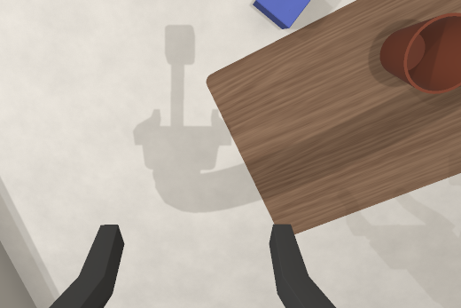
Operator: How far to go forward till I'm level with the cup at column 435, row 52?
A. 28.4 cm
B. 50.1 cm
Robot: A
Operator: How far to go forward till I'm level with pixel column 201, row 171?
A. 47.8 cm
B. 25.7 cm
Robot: B
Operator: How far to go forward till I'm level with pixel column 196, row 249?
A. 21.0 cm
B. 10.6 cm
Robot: A
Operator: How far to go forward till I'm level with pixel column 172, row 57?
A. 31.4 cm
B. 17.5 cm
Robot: A
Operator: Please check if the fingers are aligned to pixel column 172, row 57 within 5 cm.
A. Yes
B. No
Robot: B
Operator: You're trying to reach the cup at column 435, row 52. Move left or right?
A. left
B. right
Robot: B
